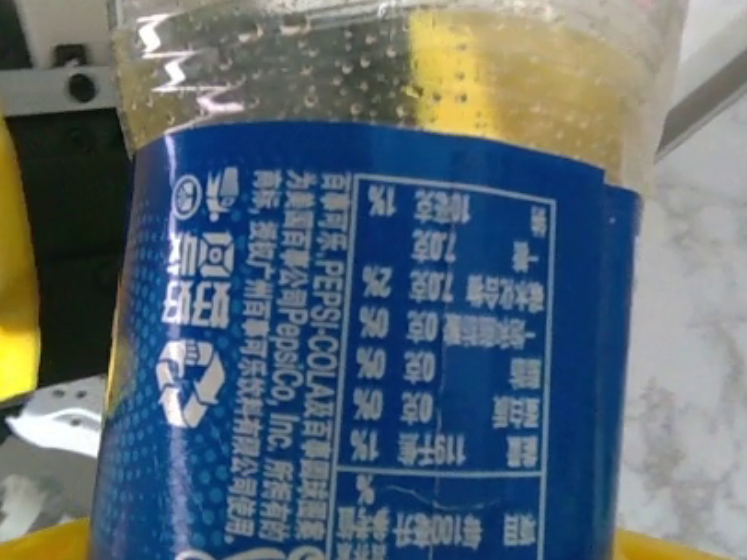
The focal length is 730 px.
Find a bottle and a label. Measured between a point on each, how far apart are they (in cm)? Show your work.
Bottle: pixel (400, 41), depth ≈ 7.0 cm
Label: pixel (357, 461), depth ≈ 6.3 cm
Difference across the image ≈ 3.9 cm
Depth difference = 7.0 - 6.3 = 0.7 cm
Total distance = √(difference across the image² + depth difference²) = √(3.9² + 0.7²) = 4.0 cm
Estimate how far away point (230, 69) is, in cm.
7.2
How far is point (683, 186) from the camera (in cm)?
59.9
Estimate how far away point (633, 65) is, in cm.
7.9
